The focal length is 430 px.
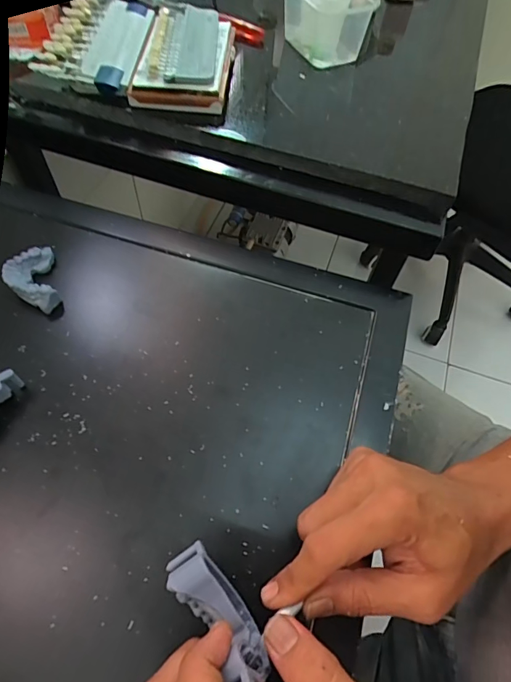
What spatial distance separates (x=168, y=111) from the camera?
1.411 feet

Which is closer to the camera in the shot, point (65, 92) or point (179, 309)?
point (179, 309)

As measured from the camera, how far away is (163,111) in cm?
43.1

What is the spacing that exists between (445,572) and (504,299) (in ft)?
4.817

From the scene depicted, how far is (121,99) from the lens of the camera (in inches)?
17.13

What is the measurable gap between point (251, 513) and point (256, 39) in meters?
0.541

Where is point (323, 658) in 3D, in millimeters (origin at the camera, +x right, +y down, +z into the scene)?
(33, 151, 201)

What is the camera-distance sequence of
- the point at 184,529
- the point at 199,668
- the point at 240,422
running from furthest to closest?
the point at 240,422
the point at 184,529
the point at 199,668

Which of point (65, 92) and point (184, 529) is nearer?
point (184, 529)

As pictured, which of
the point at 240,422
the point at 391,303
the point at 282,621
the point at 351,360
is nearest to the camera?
the point at 282,621

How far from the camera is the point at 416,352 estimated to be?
1.236 meters

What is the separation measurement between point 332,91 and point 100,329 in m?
0.389

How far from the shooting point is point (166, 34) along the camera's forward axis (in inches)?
18.31

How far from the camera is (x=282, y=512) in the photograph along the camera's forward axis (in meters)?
0.307

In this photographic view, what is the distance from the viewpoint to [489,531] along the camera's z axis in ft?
0.834

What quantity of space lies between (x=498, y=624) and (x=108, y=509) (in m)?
0.283

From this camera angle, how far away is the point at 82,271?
16.30 inches

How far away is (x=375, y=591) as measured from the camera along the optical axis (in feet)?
0.766

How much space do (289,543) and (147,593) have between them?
0.328ft

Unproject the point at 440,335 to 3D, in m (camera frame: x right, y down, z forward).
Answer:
(0.531, -0.014, 1.228)

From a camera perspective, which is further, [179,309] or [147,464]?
[179,309]

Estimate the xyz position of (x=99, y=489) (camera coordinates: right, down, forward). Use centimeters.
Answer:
(-11.4, 10.9, 31.0)

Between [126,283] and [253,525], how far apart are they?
0.806 ft
